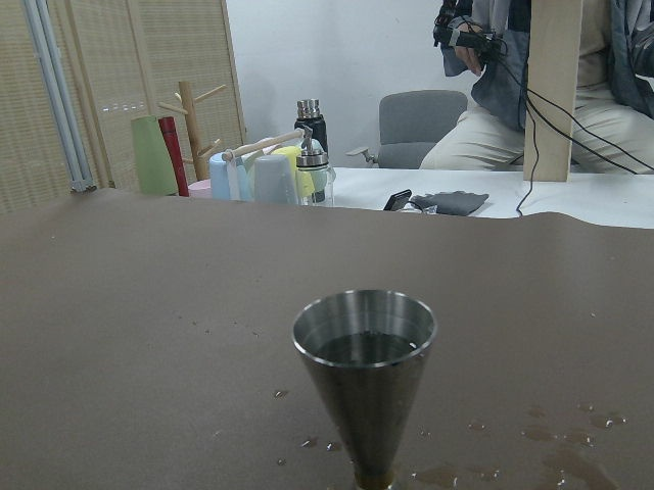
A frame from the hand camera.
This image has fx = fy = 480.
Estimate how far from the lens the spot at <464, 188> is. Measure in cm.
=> 109.9
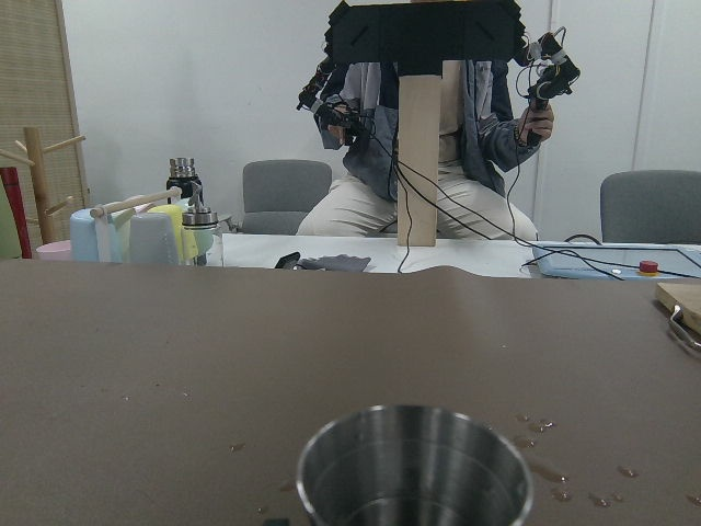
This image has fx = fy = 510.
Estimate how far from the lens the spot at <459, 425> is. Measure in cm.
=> 24.4
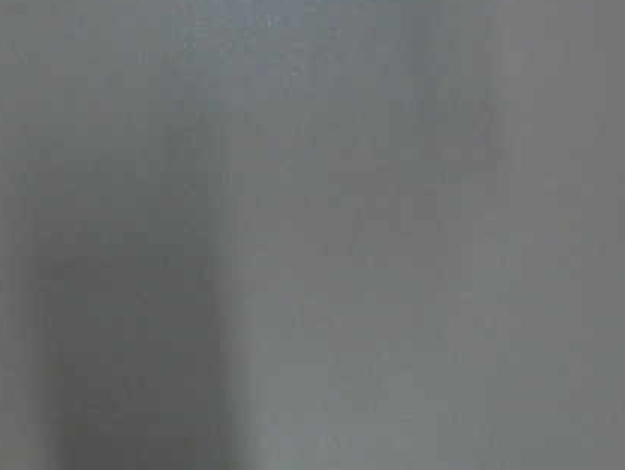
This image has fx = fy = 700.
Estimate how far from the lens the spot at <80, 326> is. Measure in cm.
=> 34.6
